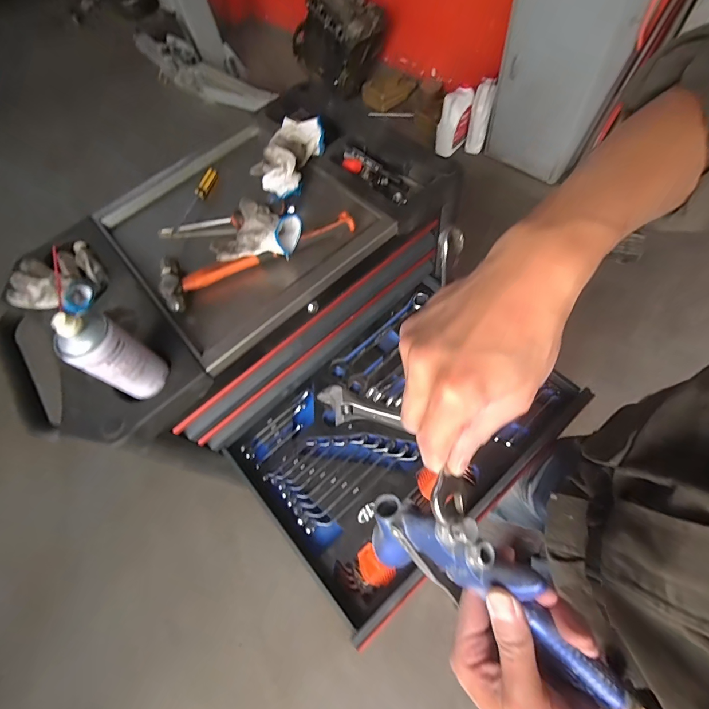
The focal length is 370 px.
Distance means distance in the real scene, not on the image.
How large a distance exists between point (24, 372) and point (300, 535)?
20.81 inches

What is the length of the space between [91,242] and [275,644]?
1.301 m

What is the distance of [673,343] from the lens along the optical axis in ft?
4.614

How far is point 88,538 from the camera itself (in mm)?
1512

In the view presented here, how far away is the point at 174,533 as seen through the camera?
1.455m

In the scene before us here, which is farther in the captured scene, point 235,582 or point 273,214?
point 235,582

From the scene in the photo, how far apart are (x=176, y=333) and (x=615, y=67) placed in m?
1.950

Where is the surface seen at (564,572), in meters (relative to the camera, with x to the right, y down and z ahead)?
(0.226, 0.234, 0.399)

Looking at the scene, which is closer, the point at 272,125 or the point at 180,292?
the point at 180,292

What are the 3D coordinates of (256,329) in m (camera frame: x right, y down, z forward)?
(-0.149, -0.039, 0.565)

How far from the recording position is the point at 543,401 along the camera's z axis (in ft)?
2.321

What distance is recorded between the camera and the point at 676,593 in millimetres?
218

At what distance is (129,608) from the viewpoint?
1.332 meters

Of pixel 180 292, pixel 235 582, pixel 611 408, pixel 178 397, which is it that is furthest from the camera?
pixel 611 408

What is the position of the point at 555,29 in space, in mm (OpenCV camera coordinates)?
(763, -1231, 1408)

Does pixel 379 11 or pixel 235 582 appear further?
pixel 379 11

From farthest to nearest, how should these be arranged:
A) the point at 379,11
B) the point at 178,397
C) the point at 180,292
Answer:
1. the point at 379,11
2. the point at 180,292
3. the point at 178,397

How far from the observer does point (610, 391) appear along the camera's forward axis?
1511 mm

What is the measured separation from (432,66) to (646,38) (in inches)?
45.15

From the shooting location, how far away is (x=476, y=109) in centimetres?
183.4

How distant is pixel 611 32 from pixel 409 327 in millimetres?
1889

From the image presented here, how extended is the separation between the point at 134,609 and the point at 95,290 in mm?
1270

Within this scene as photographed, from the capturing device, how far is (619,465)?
302mm
